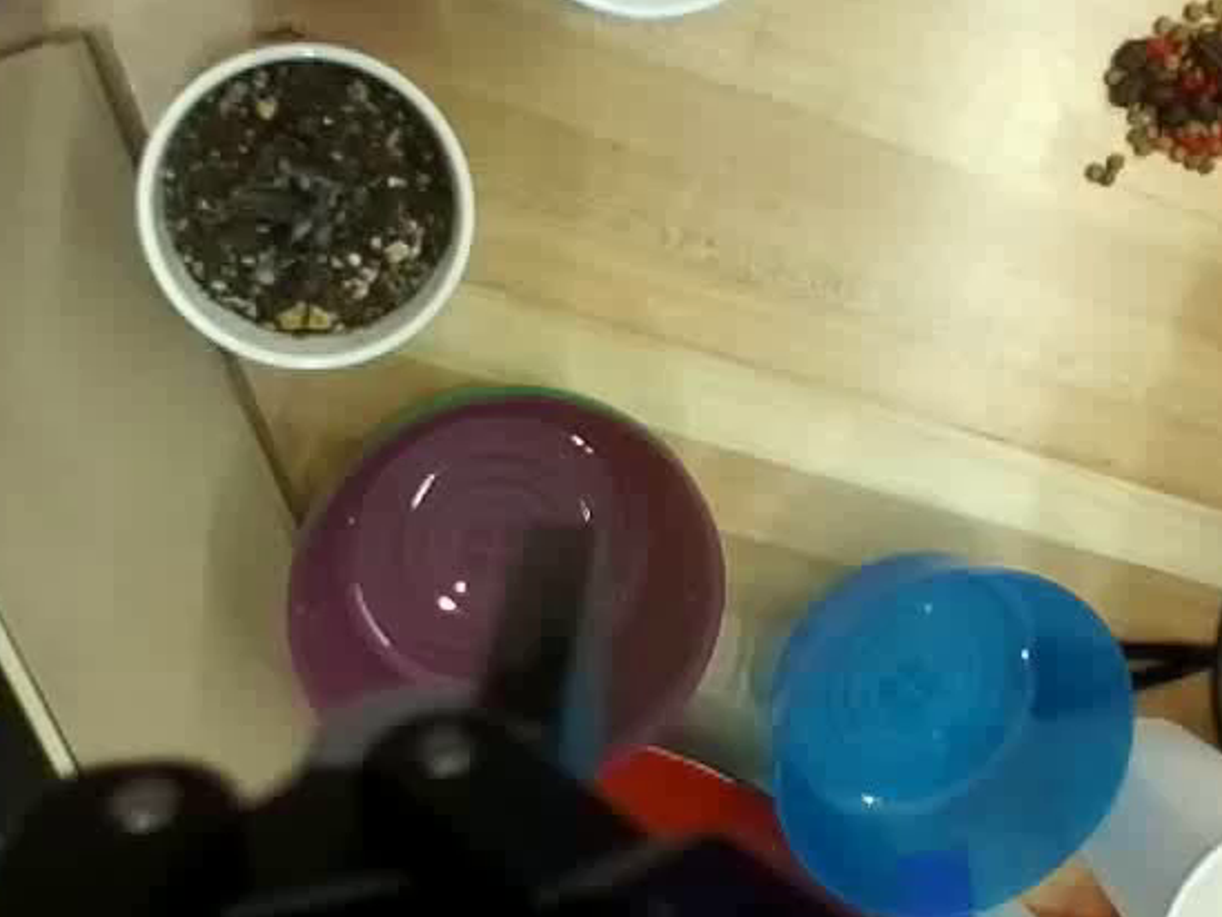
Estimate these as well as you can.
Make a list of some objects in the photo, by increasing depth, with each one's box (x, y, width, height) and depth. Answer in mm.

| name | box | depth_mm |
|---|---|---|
| white bowl | [136, 42, 340, 327] | 409 |
| purple bowl | [287, 392, 439, 363] | 482 |

